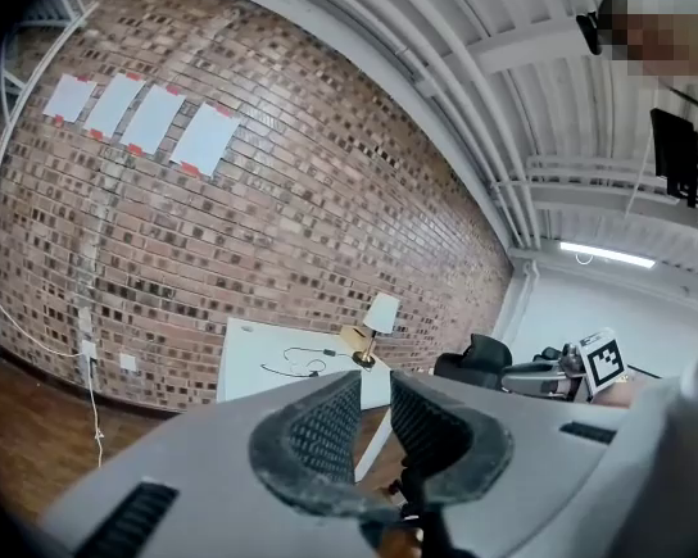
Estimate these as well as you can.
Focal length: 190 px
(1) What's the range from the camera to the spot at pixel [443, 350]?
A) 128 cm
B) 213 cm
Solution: B)
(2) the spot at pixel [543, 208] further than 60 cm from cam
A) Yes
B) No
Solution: A)
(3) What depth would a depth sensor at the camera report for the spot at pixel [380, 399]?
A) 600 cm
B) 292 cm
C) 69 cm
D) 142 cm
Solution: C)
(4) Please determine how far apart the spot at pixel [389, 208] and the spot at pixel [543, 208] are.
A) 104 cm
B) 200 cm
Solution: B)
